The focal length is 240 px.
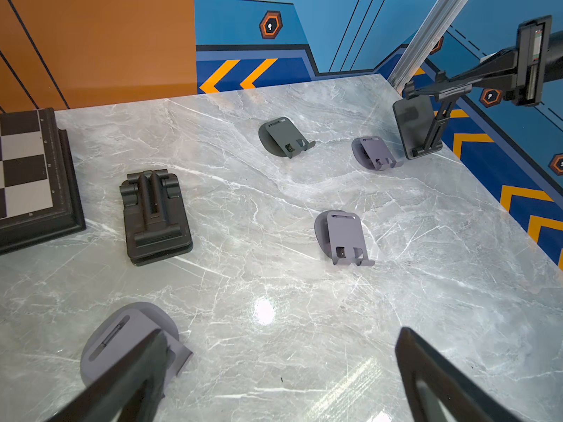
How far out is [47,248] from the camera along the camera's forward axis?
26.5 cm

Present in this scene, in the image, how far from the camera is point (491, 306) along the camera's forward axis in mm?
382

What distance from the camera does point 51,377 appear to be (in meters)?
0.219

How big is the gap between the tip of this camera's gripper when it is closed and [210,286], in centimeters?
21.6

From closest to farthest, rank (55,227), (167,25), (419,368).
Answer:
1. (419,368)
2. (55,227)
3. (167,25)

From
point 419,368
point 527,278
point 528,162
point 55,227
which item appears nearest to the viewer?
point 419,368

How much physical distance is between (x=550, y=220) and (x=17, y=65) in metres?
0.962

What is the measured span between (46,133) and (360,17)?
0.568m

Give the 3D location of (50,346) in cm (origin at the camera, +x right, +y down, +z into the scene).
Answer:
(-22.0, 12.1, 22.8)

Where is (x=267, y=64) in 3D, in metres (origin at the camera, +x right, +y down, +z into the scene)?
(-0.027, -0.277, 0.472)

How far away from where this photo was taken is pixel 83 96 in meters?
0.367

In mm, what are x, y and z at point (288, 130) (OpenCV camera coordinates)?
(12, -138, 429)

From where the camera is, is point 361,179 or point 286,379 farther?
point 361,179

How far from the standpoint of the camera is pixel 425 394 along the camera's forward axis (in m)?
0.082

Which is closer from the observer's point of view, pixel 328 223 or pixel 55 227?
pixel 55 227

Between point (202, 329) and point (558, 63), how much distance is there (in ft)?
1.780

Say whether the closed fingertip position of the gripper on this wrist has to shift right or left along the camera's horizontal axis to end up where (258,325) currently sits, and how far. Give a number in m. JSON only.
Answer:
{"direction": "left", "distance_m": 0.028}

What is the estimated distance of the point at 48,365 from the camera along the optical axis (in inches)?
8.73

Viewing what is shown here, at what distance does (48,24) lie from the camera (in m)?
0.288

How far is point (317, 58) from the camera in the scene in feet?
1.702

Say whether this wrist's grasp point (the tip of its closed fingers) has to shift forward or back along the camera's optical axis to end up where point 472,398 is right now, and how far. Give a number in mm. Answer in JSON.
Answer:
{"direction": "back", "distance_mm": 32}

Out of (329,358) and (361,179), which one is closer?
(329,358)

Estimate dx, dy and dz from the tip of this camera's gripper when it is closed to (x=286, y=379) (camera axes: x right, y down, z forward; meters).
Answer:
(0.005, 0.126, 0.168)

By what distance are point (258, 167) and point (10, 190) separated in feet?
0.946

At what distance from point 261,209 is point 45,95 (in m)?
0.350

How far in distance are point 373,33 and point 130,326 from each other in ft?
2.209

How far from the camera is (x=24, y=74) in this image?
12.41 inches
